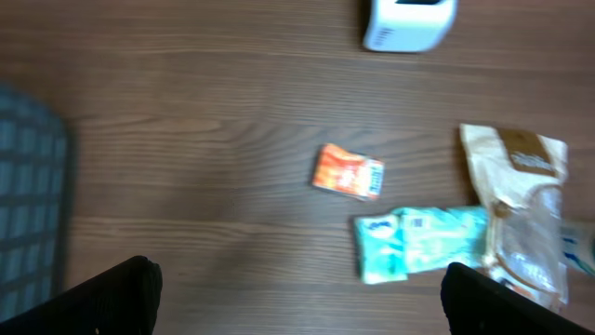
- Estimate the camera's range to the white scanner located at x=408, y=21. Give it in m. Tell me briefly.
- Roughly 0.337 meters.
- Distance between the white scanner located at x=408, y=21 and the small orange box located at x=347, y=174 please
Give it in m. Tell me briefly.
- roughly 0.185 meters
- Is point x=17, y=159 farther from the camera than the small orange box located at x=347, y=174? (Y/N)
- N
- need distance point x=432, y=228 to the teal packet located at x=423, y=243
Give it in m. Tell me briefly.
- Around 0.021 meters.
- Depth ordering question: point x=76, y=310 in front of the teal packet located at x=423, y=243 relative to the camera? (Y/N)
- Y
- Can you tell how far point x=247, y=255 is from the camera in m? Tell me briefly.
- Somewhere near 0.362 meters.
